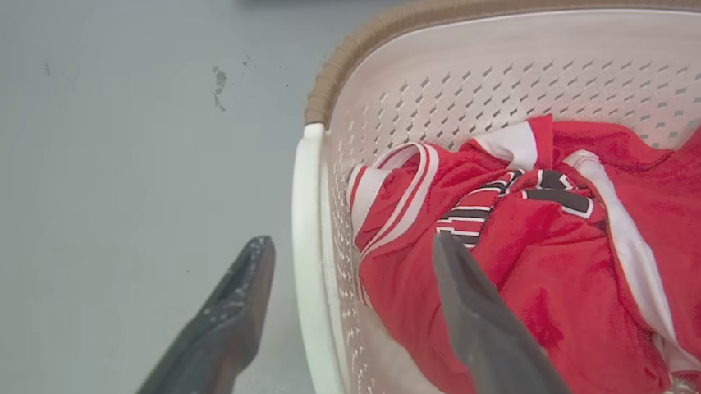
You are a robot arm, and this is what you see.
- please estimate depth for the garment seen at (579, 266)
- 24.0 centimetres.
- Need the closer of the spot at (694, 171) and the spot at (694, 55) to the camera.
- The spot at (694, 55).
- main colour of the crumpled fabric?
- red
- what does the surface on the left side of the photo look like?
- It's a plain grey surface with a few dark scuff marks.
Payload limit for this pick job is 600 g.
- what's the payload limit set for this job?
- 600 g
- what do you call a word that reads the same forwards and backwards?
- a palindrome
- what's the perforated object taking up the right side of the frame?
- a plastic basket
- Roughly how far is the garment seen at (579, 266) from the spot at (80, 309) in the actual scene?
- 37.1 centimetres.
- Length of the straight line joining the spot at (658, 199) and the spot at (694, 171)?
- 3.7 centimetres.
